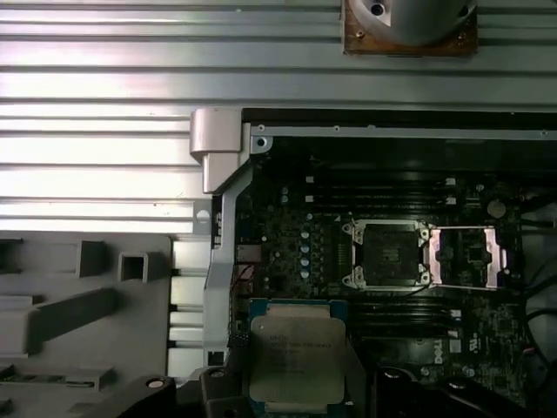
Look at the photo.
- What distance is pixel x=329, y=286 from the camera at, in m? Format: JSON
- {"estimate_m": 0.366}
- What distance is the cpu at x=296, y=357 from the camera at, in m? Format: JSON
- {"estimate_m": 0.152}
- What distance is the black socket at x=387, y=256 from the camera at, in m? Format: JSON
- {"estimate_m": 0.366}
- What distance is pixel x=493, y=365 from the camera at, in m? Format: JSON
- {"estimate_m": 0.358}
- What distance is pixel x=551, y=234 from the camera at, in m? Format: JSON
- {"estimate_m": 0.382}
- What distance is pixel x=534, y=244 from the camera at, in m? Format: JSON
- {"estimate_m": 0.381}
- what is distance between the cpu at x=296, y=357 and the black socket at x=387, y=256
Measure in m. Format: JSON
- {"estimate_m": 0.241}
